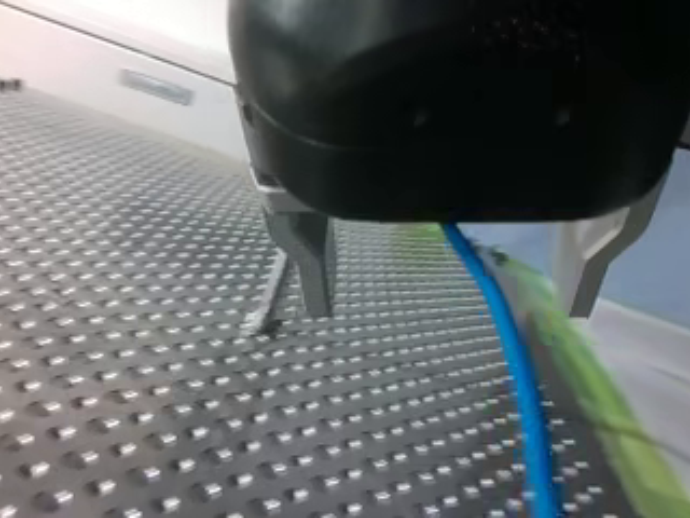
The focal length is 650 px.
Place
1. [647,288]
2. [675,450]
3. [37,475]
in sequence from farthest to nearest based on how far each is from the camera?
[647,288]
[675,450]
[37,475]

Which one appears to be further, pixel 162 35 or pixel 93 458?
pixel 162 35

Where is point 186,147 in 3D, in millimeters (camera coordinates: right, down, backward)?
(-161, -113, -690)

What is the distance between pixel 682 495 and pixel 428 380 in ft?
0.470

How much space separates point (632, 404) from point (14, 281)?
371 mm

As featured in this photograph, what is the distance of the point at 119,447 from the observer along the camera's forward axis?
0.220 meters

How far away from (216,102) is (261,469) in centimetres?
98.9

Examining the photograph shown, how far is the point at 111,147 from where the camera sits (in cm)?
58.6

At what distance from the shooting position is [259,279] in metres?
0.406

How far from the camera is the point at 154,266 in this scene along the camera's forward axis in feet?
1.221

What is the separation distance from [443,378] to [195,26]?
1.151 m

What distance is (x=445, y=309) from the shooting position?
0.475 metres

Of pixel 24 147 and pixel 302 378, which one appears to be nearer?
pixel 302 378

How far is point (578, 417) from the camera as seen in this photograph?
1.215 feet

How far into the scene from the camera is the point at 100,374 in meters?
0.260

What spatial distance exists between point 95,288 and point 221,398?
0.099 metres

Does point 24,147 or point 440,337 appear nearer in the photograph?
point 440,337

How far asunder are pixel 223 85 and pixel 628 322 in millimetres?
781

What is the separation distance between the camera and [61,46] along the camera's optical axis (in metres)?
1.122

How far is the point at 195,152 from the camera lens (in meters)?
0.685

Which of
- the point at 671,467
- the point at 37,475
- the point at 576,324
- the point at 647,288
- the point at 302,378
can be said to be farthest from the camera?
the point at 647,288

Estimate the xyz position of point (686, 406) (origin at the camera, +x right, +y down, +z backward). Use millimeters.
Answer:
(256, 111, -473)

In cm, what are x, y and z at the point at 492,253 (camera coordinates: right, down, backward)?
(16.4, -0.6, -72.0)
